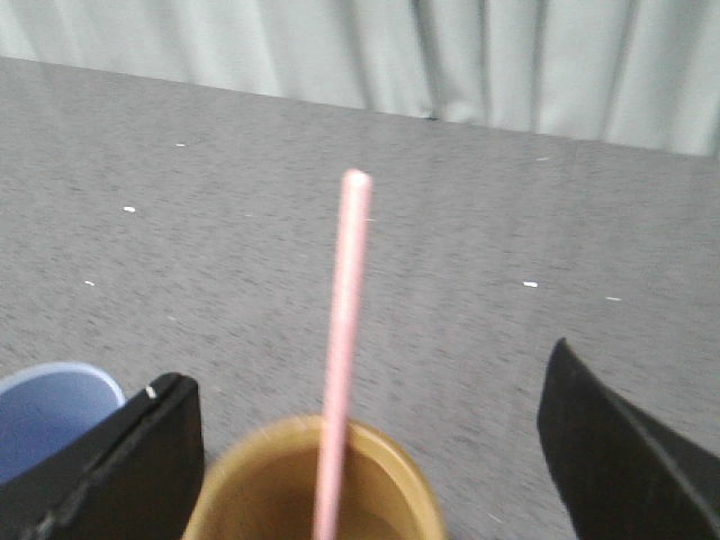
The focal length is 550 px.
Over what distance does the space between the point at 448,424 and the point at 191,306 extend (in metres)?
0.22

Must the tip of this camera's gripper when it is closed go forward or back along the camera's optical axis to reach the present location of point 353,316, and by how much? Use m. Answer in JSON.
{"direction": "forward", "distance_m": 0.069}

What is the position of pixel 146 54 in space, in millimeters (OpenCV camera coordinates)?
(-279, -269, 742)

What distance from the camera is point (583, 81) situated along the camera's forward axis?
21.52 inches

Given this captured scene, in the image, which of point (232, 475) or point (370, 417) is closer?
point (232, 475)

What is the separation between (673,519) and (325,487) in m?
0.15

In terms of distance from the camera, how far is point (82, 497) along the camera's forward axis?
72 millimetres

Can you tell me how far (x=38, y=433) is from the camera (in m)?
0.27

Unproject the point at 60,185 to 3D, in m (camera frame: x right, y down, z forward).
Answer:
(-0.305, -0.074, 0.575)

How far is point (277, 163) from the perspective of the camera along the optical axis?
58.3cm

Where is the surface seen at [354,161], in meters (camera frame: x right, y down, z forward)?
(-0.002, -0.100, 0.578)

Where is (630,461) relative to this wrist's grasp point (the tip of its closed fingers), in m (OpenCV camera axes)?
(0.037, -0.002, -0.036)

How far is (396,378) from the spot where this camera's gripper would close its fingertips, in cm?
26.0

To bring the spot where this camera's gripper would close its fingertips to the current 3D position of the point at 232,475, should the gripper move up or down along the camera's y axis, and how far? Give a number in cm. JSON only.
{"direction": "down", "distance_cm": 4.4}

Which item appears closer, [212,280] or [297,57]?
[212,280]

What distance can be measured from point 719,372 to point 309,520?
0.943 feet

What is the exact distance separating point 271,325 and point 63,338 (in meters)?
0.15

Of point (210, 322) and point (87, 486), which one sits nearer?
point (87, 486)

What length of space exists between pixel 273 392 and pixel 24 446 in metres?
0.15

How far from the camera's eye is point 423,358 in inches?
15.07

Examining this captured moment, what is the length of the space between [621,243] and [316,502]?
34.9 centimetres

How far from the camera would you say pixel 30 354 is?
0.41 m

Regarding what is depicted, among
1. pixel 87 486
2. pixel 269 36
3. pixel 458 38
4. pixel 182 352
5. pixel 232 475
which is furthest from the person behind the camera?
pixel 269 36

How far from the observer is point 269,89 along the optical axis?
0.70m

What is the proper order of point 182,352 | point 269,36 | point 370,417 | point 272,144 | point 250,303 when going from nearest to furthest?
1. point 370,417
2. point 182,352
3. point 250,303
4. point 272,144
5. point 269,36

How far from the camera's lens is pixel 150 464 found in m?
0.09

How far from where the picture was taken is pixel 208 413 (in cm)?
35.9
